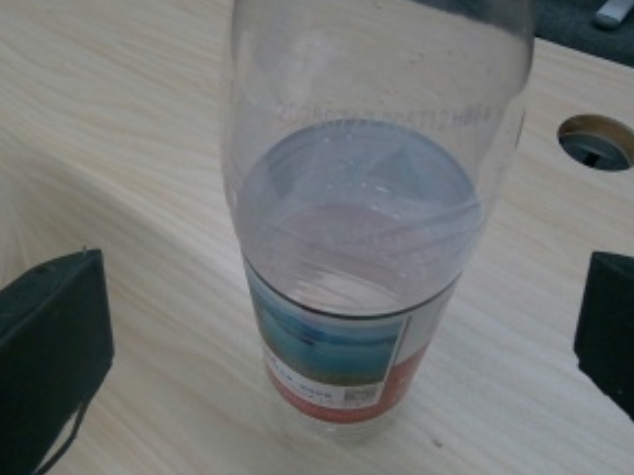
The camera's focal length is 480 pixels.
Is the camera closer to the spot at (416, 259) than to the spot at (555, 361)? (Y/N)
Y

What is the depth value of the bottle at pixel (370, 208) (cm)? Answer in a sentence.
The depth is 9.9 cm.

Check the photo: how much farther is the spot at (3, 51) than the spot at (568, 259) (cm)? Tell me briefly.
12.3 cm more distance.

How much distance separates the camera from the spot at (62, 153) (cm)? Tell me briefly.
Depth: 31.5 cm.

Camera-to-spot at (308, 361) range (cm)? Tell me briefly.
Depth: 13.5 cm.

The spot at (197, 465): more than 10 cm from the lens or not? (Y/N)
Y

